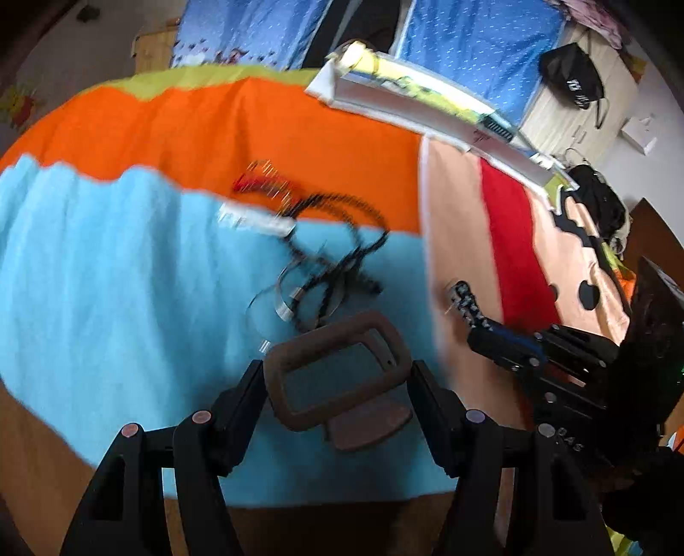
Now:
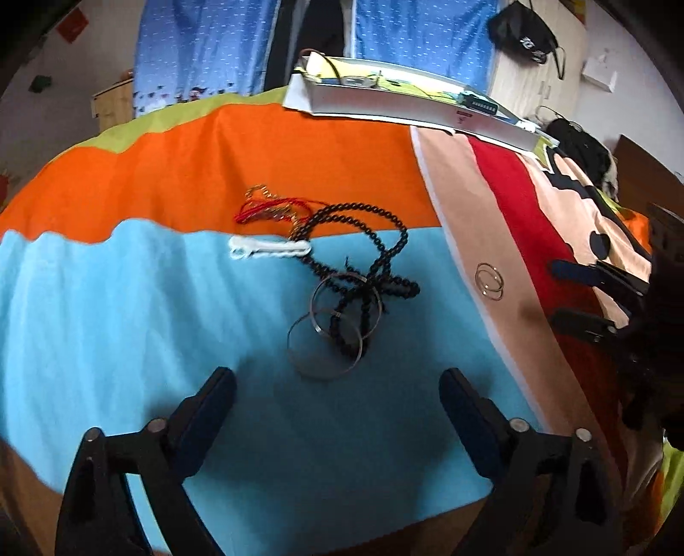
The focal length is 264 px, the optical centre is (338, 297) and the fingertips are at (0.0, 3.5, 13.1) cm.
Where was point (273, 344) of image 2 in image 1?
[235, 307]
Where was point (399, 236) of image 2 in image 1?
[379, 236]
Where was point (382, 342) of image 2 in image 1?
[336, 328]
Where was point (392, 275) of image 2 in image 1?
[361, 269]
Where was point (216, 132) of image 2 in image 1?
[237, 101]
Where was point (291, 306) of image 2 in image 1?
[261, 276]
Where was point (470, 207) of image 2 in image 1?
[459, 225]
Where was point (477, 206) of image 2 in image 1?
[467, 226]
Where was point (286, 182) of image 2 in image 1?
[288, 163]
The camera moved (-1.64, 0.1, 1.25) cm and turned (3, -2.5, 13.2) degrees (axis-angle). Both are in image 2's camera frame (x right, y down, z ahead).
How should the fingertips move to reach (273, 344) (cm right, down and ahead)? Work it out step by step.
Same point in image 1: (235, 307)
Lens distortion: too large to triangulate
Depth by eye ≈ 14.5 cm
Right of the camera ≈ -3.7 cm
Down from the camera ≈ 2.7 cm
From the fingertips = (right, down, depth) - fingertips = (-3.7, 2.7, 14.5) - (0.0, 3.5, 13.1) = (-3.7, -0.8, 1.4) cm
Between the fingers? no
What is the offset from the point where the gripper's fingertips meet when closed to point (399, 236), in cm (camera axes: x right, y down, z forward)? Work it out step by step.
Same point in image 1: (379, 236)
Lens distortion: too large to triangulate
Depth by eye ≈ 20.0 cm
Right of the camera ≈ 4.8 cm
Down from the camera ≈ -4.8 cm
From the fingertips = (right, down, depth) - fingertips = (4.8, -4.8, 20.0) - (0.0, 3.5, 13.1) = (4.8, -8.3, 6.9) cm
Between the fingers? no
